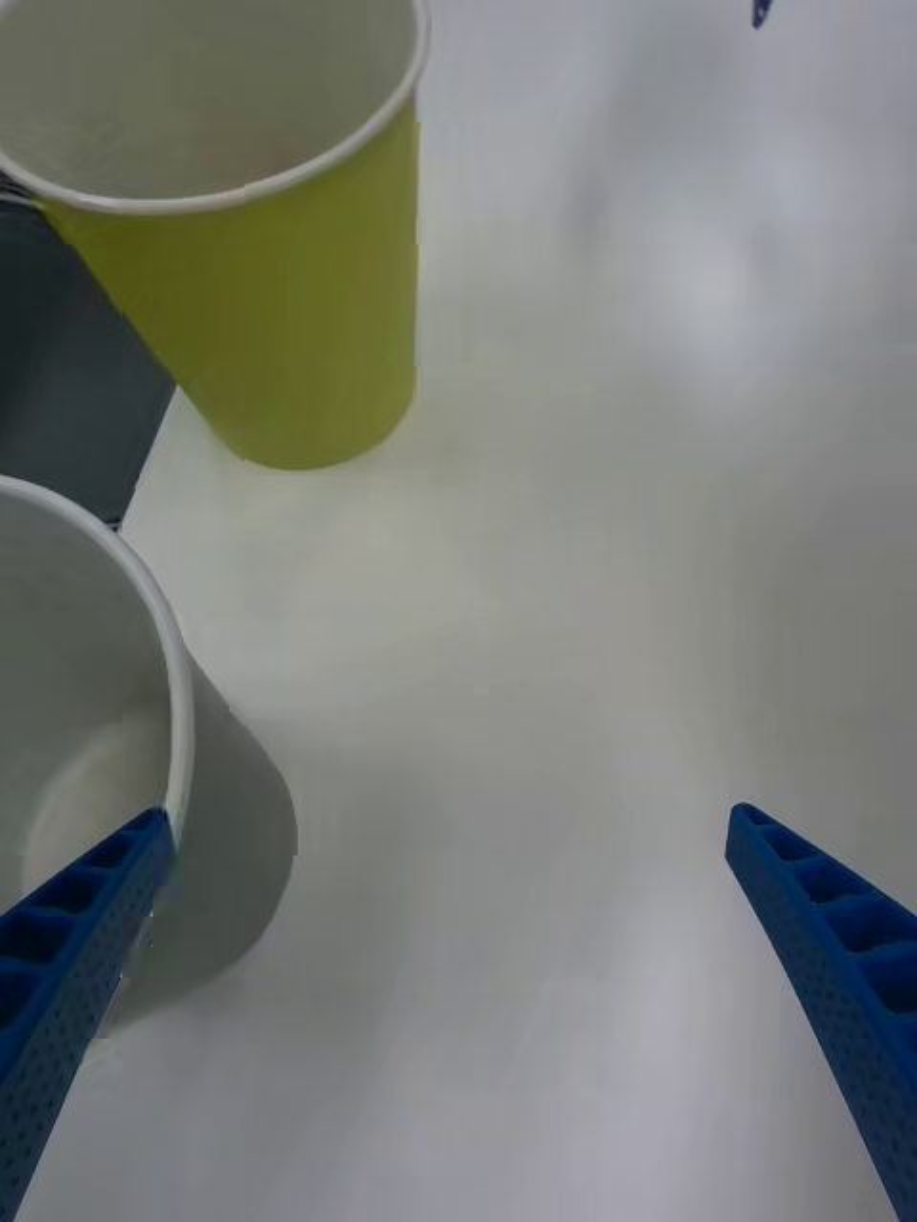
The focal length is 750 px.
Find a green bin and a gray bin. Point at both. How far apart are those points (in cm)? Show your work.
Green bin: at (287, 247), depth ≈ 33.2 cm
Gray bin: at (115, 766), depth ≈ 41.1 cm
Difference across the image ≈ 27.1 cm
Depth difference = 41.1 − 33.2 = 7.9 cm
Straight-line distance = √(difference across the image² + depth difference²) = √(27.1² + 7.9²) = 28.2 cm
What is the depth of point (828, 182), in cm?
59.8
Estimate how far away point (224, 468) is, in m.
0.520
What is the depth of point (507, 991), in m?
0.390
